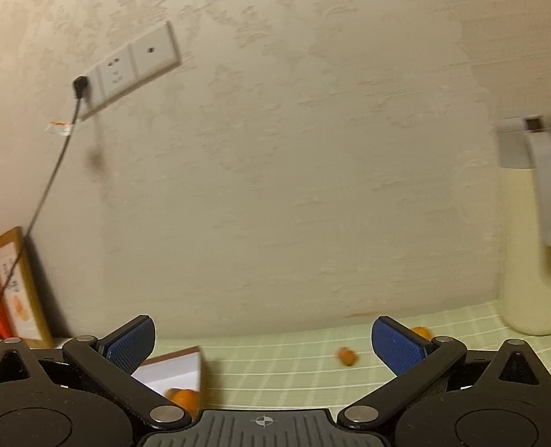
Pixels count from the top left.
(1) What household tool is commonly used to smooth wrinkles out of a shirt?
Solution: An iron
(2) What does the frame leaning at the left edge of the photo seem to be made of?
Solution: Wood
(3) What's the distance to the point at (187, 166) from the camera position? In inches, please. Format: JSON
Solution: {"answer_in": 21.0}
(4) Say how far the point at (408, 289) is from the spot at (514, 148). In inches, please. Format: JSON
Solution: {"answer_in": 10.7}
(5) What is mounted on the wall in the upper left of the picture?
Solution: Electrical outlets
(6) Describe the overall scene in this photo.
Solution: A robot gripper faces a table covered with a pale green checked cloth, set against a plain light wall. Small orange fruits sit on the cloth and in a white box at the lower left. A cream-colored jug-like container stands at the right, and a black cable runs down the wall at the left.
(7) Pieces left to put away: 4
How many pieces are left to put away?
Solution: There are 4 pieces left to put away.
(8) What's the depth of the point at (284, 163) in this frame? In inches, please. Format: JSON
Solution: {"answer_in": 19.3}
